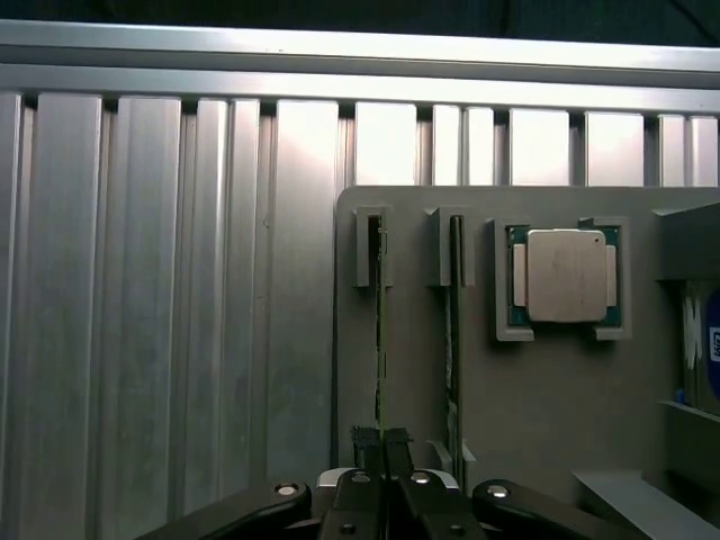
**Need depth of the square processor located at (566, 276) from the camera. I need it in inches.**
8.0 in

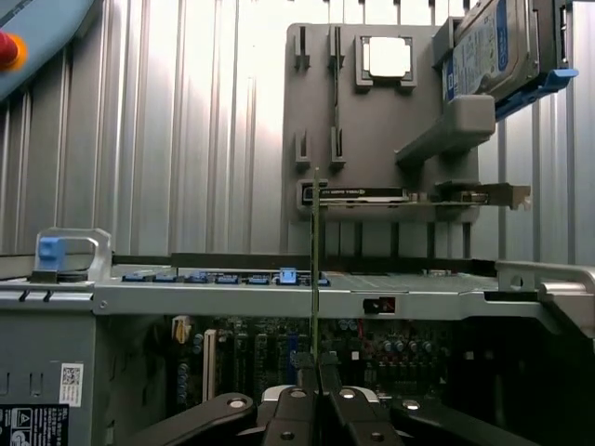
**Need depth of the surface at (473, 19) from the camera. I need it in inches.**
12.8 in

